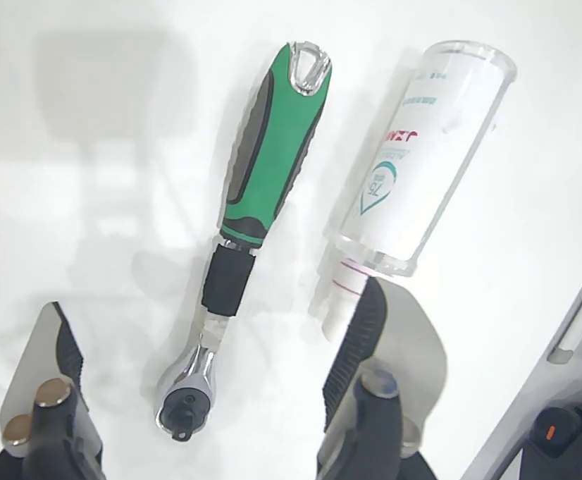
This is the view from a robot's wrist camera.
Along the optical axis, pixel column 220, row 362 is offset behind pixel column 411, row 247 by 2.9 cm.
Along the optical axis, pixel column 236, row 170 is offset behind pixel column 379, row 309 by 5.0 cm.
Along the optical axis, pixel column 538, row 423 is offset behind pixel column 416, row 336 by 113.8 cm.
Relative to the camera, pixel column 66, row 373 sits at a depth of 8.2 cm.
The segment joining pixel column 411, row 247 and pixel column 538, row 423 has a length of 148.1 cm.
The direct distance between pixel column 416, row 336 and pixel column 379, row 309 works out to 1.3 cm.
